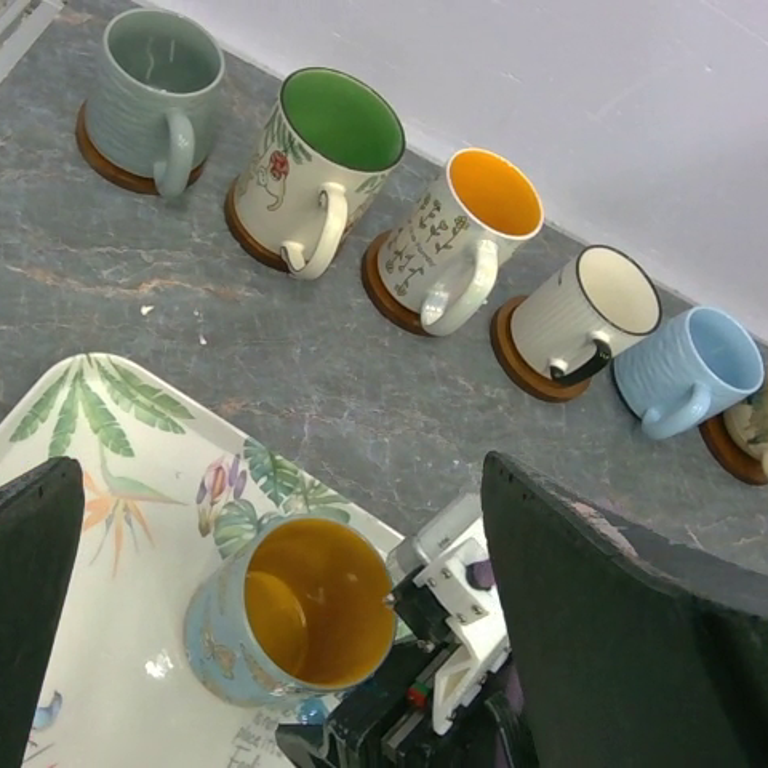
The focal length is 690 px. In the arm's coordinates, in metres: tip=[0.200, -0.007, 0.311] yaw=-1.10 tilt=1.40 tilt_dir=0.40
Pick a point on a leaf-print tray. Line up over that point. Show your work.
Leaf-print tray: at (189, 487)
Spot straight below the gripper: (93, 654)
Error right in the image ≈ 0.050 m
Error up in the image ≈ 0.107 m
Image right, in the arm's axes = (cos(yaw), sin(yaw)) = (cos(-1.10), sin(-1.10)) = (0.454, -0.891)
Image up, in the arm's axes = (-sin(yaw), cos(yaw)) = (0.891, 0.454)
Move = error right × image right + error up × image up = 0.050 × (0.454, -0.891) + 0.107 × (0.891, 0.454) = (0.118, 0.004) m
New position = tip + move = (0.200, -0.007) + (0.118, 0.004) = (0.318, -0.003) m
Distance to move = √(0.118² + 0.004²) = 0.118 m
Lined up to begin with (within 0.02 m)? 0.118 ≥ 0.02, so no
